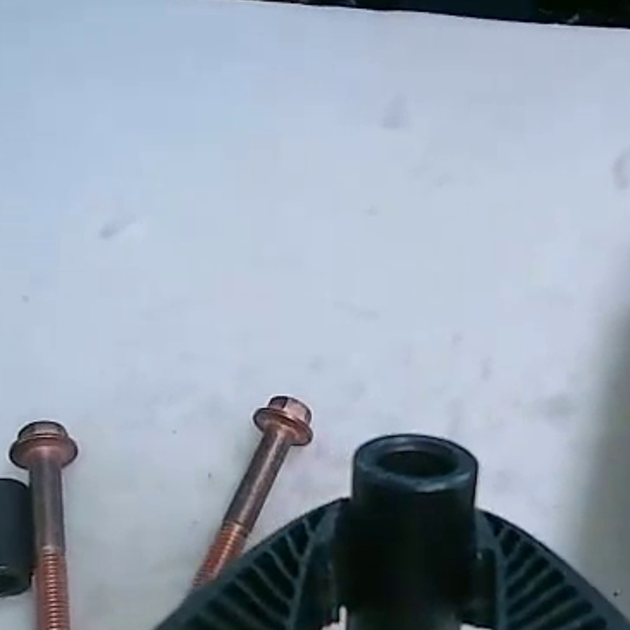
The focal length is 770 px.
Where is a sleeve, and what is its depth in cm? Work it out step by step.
Location: (412, 494)
Edge pixels: (343, 559), (474, 565)
Size in the image = sqrt((474 - 343)^2 + (565 - 559)^2) = 131 px
Real size: about 2.1 cm
Distance = focal length * real size / size in the image = 770 * 2.1 / 131 = 12.3 cm
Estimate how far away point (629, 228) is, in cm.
32.7
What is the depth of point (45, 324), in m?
0.311
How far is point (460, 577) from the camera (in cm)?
12.3
